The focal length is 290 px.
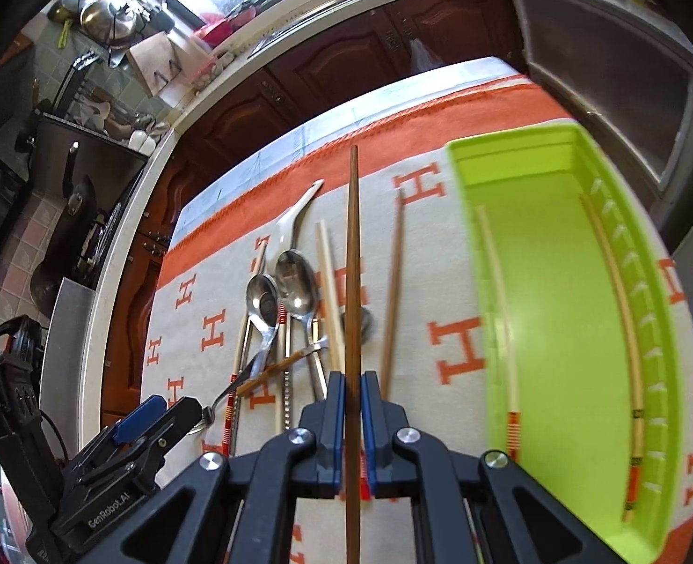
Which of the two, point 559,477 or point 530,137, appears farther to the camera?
point 530,137

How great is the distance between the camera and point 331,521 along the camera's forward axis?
15.9 centimetres

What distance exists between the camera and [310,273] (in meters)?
0.244

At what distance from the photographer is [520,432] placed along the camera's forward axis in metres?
0.130

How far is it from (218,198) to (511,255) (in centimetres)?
45.7

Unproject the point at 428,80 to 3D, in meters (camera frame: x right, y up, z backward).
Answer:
(0.113, 0.288, -0.321)

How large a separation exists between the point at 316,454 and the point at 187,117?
37.73 inches

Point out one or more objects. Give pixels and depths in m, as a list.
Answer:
- green tray (560, 310): 0.147 m

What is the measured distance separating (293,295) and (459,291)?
136mm

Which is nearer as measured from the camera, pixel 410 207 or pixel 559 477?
pixel 559 477

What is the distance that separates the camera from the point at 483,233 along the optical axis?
0.189 meters

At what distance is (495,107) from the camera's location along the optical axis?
242 mm

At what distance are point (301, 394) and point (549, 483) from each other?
196mm

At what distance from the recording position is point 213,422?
0.254 metres

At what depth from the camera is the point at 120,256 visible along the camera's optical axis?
465 millimetres

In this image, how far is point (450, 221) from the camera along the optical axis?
216 millimetres

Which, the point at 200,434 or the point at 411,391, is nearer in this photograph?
the point at 411,391

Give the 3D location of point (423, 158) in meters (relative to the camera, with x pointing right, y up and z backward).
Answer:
(0.075, 0.123, -0.257)
